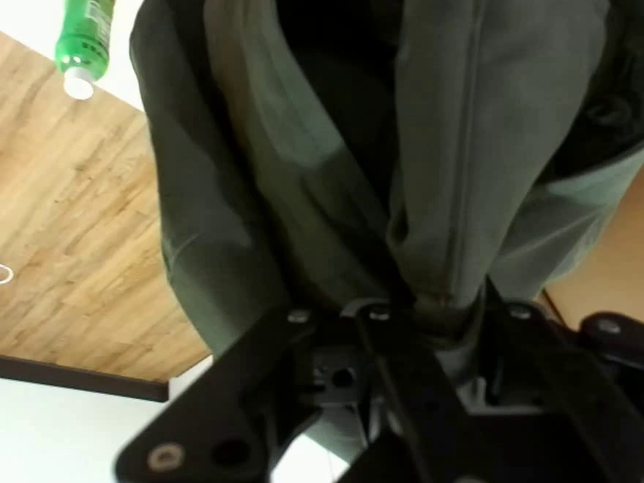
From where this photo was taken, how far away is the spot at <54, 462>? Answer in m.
~2.276 m.
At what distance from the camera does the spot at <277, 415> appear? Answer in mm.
~97 mm.
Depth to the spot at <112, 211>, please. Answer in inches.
~71.0 in.
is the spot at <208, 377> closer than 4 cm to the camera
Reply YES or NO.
NO.
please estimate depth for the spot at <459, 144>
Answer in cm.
~12.2 cm.
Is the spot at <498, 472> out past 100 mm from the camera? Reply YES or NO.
NO.
